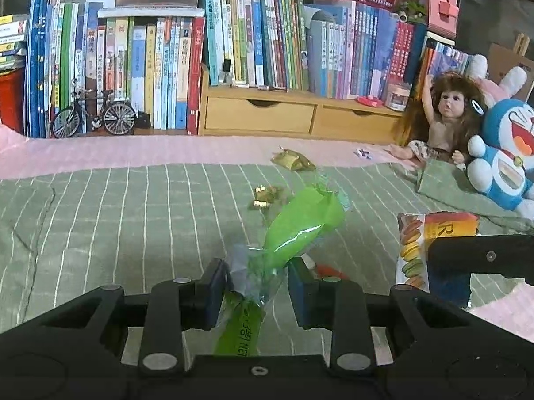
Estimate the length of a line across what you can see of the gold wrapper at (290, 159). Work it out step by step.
Real span ≈ 7.2 cm
Opposite edges: (276, 153), (314, 170)
Span in pixels = √((314 - 276)² + (170 - 153)²) = 42 px
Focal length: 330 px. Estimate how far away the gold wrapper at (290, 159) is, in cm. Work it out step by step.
Depth = focal length · real span / span in pixels = 330 · 7.2 / 42 = 56.6 cm
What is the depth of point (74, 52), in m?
0.511
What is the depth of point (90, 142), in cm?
54.7
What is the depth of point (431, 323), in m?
0.078
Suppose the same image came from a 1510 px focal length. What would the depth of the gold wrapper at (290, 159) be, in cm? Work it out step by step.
Depth = focal length · real span / span in pixels = 1510 · 7.2 / 42 = 258.9 cm
